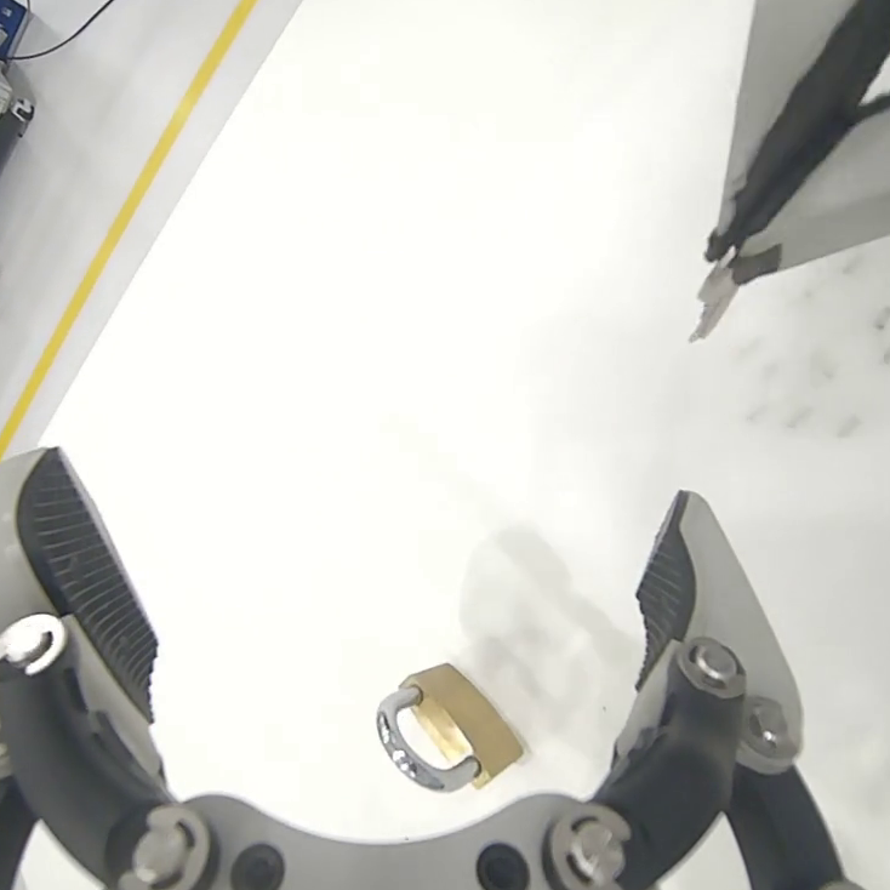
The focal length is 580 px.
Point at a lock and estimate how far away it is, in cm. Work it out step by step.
Pixel: (443, 700)
Edge pixels: (403, 682), (482, 784)
Size in the image = sqrt((482 - 403)^2 + (784 - 682)^2) = 129 px
Physical size ≈ 4.3 cm
Distance from the camera = focal length * physical size / size in the image = 580 * 4.3 / 129 = 19.3 cm
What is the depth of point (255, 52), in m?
1.602
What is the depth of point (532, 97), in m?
0.252
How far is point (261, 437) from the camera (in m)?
0.313
